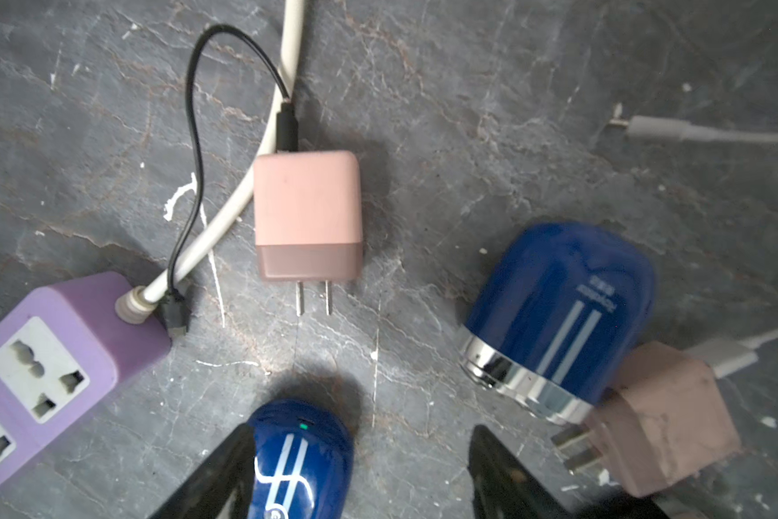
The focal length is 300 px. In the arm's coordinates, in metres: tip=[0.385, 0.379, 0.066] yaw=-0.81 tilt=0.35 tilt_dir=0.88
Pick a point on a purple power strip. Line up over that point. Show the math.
Purple power strip: pixel (113, 349)
Where the gripper would land: (372, 364)
Error right in the picture ≈ -0.106 m
Error up in the picture ≈ 0.015 m
Picture right, in the arm's axes = (cos(yaw), sin(yaw)) = (cos(-0.81), sin(-0.81)) = (0.689, -0.724)
Picture up, in the arm's axes = (-sin(yaw), cos(yaw)) = (0.724, 0.689)
Move = error right × picture right + error up × picture up = -0.106 × (0.689, -0.724) + 0.015 × (0.724, 0.689) = (-0.062, 0.087) m
New position = tip + move = (0.385, 0.379) + (-0.062, 0.087) = (0.323, 0.466) m
Length of the move = √((-0.062)² + 0.087²) = 0.107 m
Lined up to begin with (within 0.02 m)? 0.107 ≥ 0.02, so no
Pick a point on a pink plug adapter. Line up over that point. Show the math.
Pink plug adapter: pixel (305, 184)
Where the gripper would land: (372, 364)
Error right in the picture ≈ -0.024 m
Error up in the picture ≈ 0.077 m
Picture right, in the arm's axes = (cos(yaw), sin(yaw)) = (cos(-0.81), sin(-0.81)) = (0.689, -0.724)
Picture up, in the arm's axes = (-sin(yaw), cos(yaw)) = (0.724, 0.689)
Move = error right × picture right + error up × picture up = -0.024 × (0.689, -0.724) + 0.077 × (0.724, 0.689) = (0.039, 0.070) m
New position = tip + move = (0.385, 0.379) + (0.039, 0.070) = (0.424, 0.449) m
Length of the move = √(0.039² + 0.070²) = 0.080 m
Lined up to begin with (within 0.02 m)? 0.080 ≥ 0.02, so no
